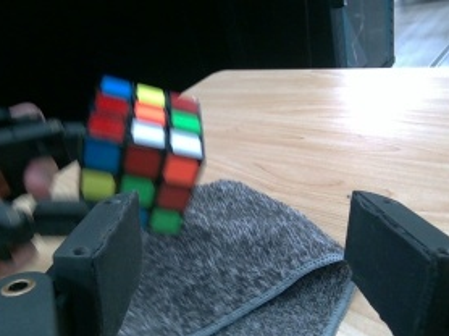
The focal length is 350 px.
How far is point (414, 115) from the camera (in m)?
0.35
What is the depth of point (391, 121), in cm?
35.7
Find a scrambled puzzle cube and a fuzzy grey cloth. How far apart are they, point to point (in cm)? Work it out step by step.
Scrambled puzzle cube: pixel (144, 144), depth ≈ 17.9 cm
Fuzzy grey cloth: pixel (241, 298), depth ≈ 21.8 cm
Offset across the image ≈ 10.4 cm
Depth offset = 21.8 − 17.9 = 3.9 cm
Total distance = √(offset across the image² + depth offset²) = √(10.4² + 3.9²) = 11.1 cm
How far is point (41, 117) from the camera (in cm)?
22.3
